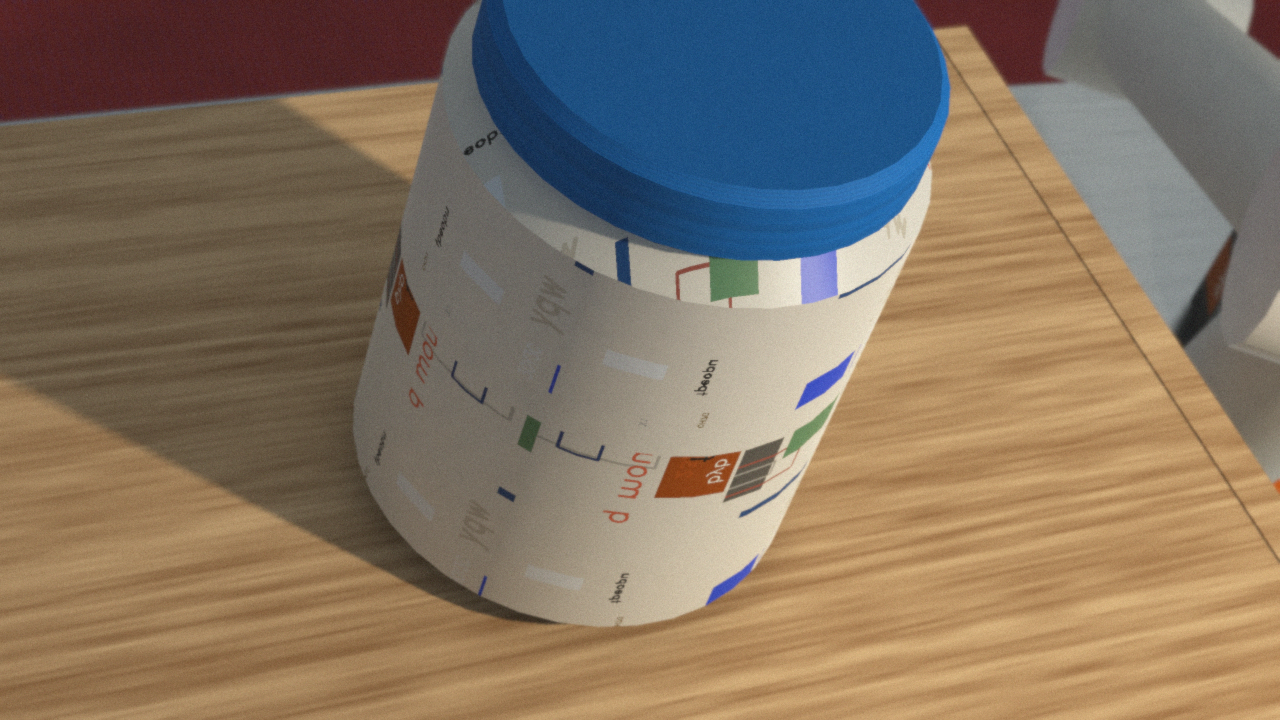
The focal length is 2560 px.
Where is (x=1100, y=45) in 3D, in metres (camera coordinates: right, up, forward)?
(0.200, 0.137, 1.114)

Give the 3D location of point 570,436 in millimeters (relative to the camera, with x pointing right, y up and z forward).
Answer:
(-11, -12, 405)

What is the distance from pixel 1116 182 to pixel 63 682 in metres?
0.952

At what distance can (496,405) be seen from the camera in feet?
1.338

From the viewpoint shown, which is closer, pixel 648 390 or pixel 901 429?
pixel 648 390

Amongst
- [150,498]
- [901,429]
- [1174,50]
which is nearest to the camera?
[150,498]

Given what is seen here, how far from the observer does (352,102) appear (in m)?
0.520

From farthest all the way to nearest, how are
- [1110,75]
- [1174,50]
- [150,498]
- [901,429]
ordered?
[1110,75] → [1174,50] → [901,429] → [150,498]

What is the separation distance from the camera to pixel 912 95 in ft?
1.290

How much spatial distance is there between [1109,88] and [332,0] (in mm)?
1182

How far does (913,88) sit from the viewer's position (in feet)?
1.294

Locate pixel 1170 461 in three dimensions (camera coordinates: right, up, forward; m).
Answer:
(0.106, -0.020, 0.512)

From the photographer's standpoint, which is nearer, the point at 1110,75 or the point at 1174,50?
the point at 1174,50

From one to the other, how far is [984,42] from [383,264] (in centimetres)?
196.1

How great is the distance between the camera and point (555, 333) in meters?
0.391

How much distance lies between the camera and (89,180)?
48.8cm

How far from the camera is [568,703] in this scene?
1.431 ft

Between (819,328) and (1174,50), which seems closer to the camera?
(819,328)

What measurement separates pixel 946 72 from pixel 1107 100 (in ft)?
3.146

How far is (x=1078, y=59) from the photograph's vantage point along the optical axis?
1.127 m

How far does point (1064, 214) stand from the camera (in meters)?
0.553

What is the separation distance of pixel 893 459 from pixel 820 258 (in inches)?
4.45

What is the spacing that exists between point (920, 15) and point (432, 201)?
8.3 centimetres
